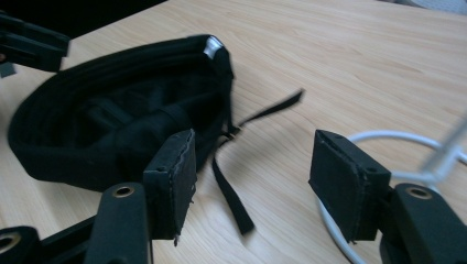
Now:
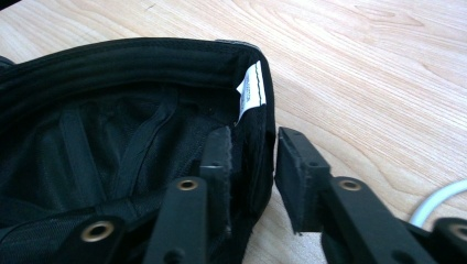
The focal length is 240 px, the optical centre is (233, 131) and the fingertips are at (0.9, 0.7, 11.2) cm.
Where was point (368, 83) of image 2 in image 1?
[319, 84]
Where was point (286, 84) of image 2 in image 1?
[266, 84]
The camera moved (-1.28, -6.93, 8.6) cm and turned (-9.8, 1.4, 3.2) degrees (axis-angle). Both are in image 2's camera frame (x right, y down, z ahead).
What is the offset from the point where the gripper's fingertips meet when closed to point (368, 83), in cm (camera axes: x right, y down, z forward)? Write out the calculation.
Match in image 1: (319, 84)
Lens distortion: small
Corrected for the turn = (319, 84) rotated by (9.8, -1.4, -3.2) degrees = (313, 35)
Shift in x = 313 − 368 = -55 px
Pixels from centre = 313 − 233 = 80 px
Depth = (focal length × move right − pixels from centre × move ahead) ÷ shift = (240 × (-1.28) − 80 × 8.6) ÷ (-55) = (-307.2 − 688) ÷ (-55) = -995.2 ÷ (-55) = 18.1 cm
Right of the camera = (x − centre x) × depth ÷ focal length = (368 − 233) × 18.1 ÷ 240 = 10.2 cm
Down from the camera = (y − centre y) × depth ÷ focal length = (83 − 131) × 18.1 ÷ 240 = -3.6 cm
Offset = (right, down, depth) − fingertips = (10.2, -3.6, 18.1) − (0.9, 0.7, 11.2) = (9.3, -4.3, 6.9) cm
Between the fingers? no
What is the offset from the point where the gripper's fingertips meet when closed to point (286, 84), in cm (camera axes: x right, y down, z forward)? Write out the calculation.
Match in image 1: (266, 84)
Lens distortion: small
Corrected for the turn = (266, 84) rotated by (9.8, -1.4, -3.2) degrees = (258, 38)
Shift in y = 38 − 84 = -46 px
Pixels from centre = 38 − 131 = -93 px
Depth = (focal length × move down − pixels from centre × move ahead) ÷ shift = (240 × (-6.93) − (-93) × 8.6) ÷ (-46) = (-1663.2 − (-799.8)) ÷ (-46) = -863.4 ÷ (-46) = 18.8 cm
Right of the camera = (x − centre x) × depth ÷ focal length = (286 − 233) × 18.8 ÷ 240 = 4.2 cm
Down from the camera = (y − centre y) × depth ÷ focal length = (84 − 131) × 18.8 ÷ 240 = -3.7 cm
Offset = (right, down, depth) − fingertips = (4.2, -3.7, 18.8) − (0.9, 0.7, 11.2) = (3.3, -4.4, 7.6) cm
Between the fingers? no
